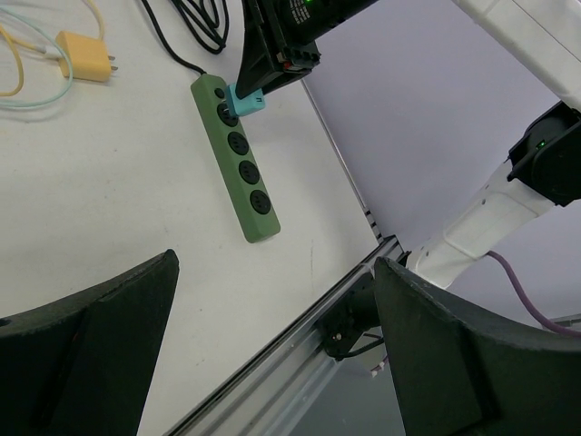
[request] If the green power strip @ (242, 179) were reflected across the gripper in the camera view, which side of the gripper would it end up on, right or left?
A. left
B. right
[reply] B
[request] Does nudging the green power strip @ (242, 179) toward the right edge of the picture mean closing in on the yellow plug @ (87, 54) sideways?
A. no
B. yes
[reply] A
